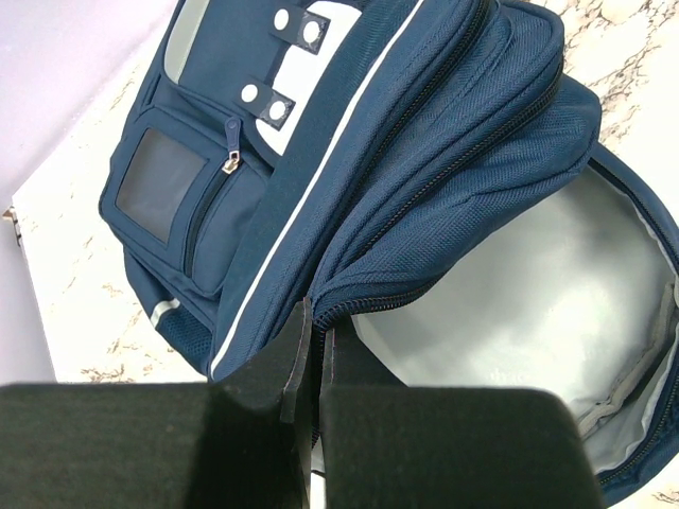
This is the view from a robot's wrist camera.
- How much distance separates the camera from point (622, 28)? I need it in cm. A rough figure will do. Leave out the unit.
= 31
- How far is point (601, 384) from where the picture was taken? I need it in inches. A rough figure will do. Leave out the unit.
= 10
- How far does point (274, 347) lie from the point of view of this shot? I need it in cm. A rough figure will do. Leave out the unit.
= 10
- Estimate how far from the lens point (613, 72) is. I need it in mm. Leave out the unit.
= 311
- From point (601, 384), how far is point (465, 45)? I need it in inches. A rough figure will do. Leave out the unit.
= 9
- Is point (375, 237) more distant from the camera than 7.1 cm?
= Yes.
